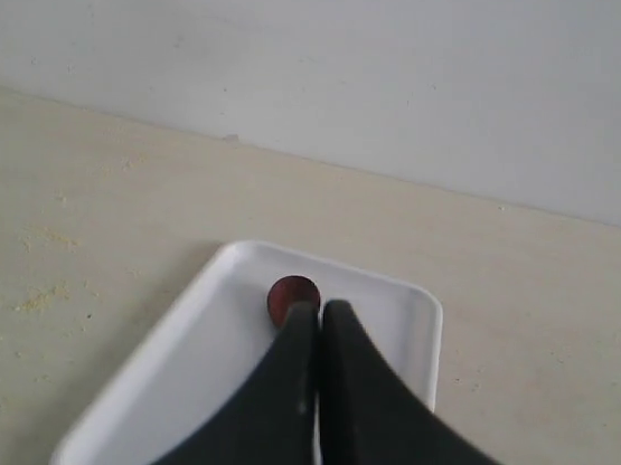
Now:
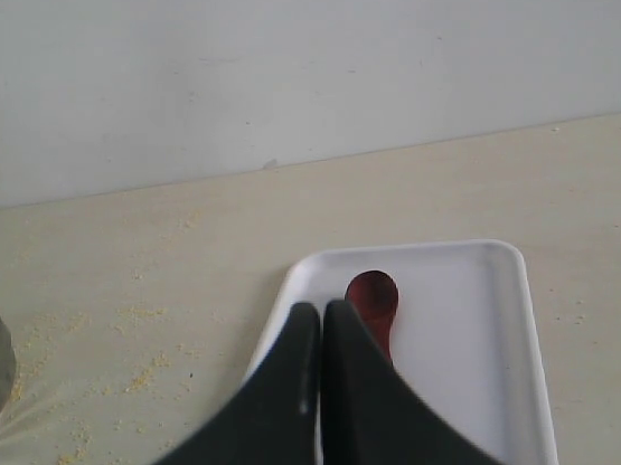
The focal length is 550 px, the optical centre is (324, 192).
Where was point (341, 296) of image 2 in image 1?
[266, 291]
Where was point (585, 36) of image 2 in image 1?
[559, 136]
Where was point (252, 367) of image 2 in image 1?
[159, 331]
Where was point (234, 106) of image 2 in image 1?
[219, 69]
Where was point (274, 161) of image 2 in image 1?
[236, 137]
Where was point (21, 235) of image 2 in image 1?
out of view
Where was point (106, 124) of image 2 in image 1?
[82, 34]
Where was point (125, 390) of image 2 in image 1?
[15, 309]
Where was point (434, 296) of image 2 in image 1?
hidden
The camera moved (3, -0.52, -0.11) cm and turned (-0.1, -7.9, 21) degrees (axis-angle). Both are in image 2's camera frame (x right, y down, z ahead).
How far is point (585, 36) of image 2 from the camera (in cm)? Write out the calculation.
Same point in image 1: (559, 136)
Lens distortion: small
With the camera's turn undone = (559, 136) rotated by (0.1, 7.9, -21) degrees = (614, 31)
Parallax in x = 614 − 585 = 29 px
Pixels from centre = 614 − 324 = 290 px
Depth = (focal length × move right − pixels from centre × move ahead) / parallax = (550 × 3 − 290 × (-0.11)) / 29 = (1650 − (-31.9)) / 29 = 1681.9 / 29 = 58.0 cm
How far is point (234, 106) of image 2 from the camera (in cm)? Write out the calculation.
Same point in image 1: (219, 69)
Lens distortion: small
With the camera's turn undone = (219, 69) rotated by (0.1, 7.9, -21) degrees = (258, 102)
Parallax in x = 258 − 234 = 24 px
Pixels from centre = 258 − 324 = -66 px
Depth = (focal length × move right − pixels from centre × move ahead) / parallax = (550 × 3 − (-66) × (-0.11)) / 24 = (1650 − 7.26) / 24 = 1642.74 / 24 = 68.4 cm
